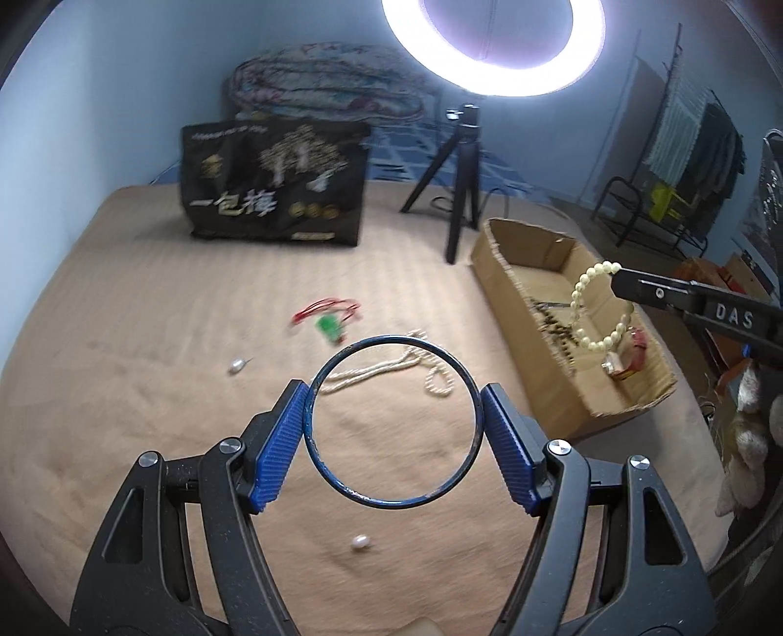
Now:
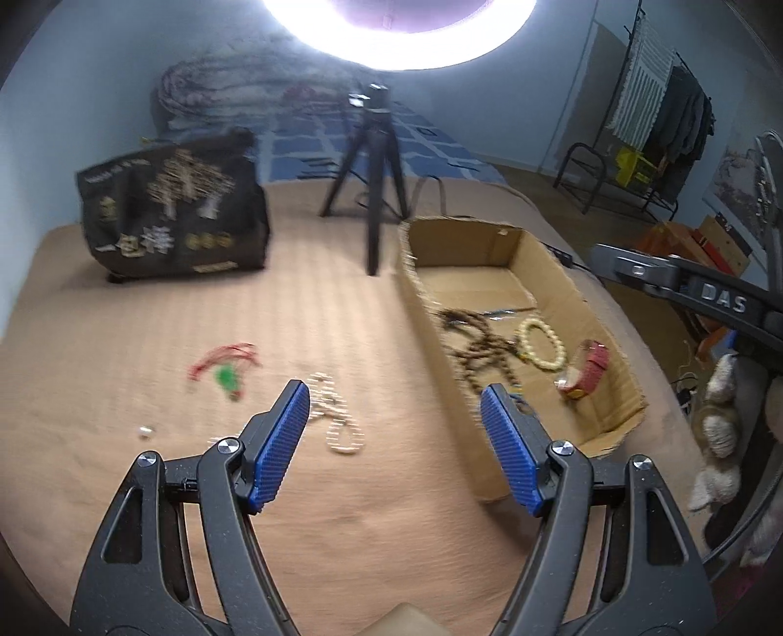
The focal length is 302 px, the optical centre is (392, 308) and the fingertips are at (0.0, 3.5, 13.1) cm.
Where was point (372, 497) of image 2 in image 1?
[462, 434]
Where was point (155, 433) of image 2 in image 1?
[245, 368]
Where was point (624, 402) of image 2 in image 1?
[658, 380]
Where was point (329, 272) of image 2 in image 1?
[415, 255]
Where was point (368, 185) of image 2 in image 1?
[450, 188]
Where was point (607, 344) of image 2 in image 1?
[643, 333]
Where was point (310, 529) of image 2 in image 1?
[405, 461]
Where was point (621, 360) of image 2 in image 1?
[655, 346]
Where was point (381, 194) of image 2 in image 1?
[464, 196]
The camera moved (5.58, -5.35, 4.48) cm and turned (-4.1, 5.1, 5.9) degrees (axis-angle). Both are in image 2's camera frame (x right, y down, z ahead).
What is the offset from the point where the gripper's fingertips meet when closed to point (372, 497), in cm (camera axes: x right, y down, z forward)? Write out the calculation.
In image 1: (462, 434)
Lens distortion: too large to triangulate
Depth ≈ 17.7 cm
Right of the camera ≈ -1.4 cm
Down from the camera ≈ 12.9 cm
From the fingertips = (right, down, depth) - fingertips = (-1.4, 12.9, 17.7) - (0.0, 3.5, 13.1) = (-1.4, 9.4, 4.6) cm
Between the fingers? no
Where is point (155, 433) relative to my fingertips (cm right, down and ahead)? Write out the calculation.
In image 1: (245, 368)
Lens distortion: too large to triangulate
Depth ≈ 16.8 cm
Right of the camera ≈ -18.8 cm
Down from the camera ≈ 9.9 cm
From the fingertips = (right, down, depth) - fingertips = (-18.8, 9.9, 16.8) - (0.0, 3.5, 13.1) = (-18.8, 6.4, 3.7) cm
Between the fingers? no
